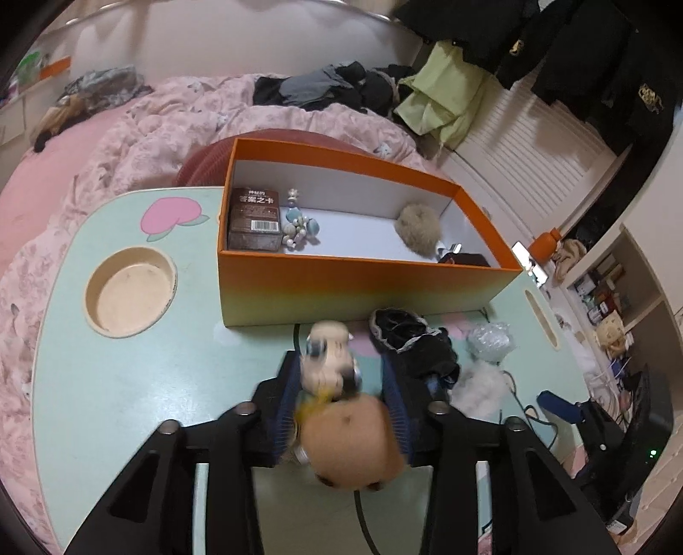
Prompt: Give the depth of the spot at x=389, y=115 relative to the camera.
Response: 39.4 inches.

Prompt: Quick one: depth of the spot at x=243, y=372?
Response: 5.5 inches.

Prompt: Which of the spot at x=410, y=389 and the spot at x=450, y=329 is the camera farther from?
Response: The spot at x=450, y=329.

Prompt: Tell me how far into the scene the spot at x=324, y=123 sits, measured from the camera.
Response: 22.6 inches.

